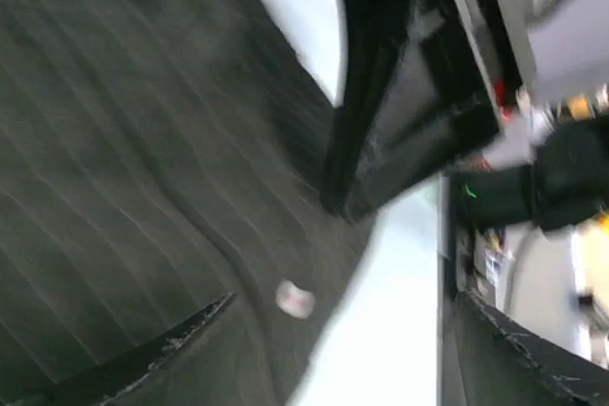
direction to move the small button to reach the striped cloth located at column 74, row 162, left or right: left
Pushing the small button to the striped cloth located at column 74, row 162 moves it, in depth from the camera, closer
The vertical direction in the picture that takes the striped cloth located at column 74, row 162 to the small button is down.
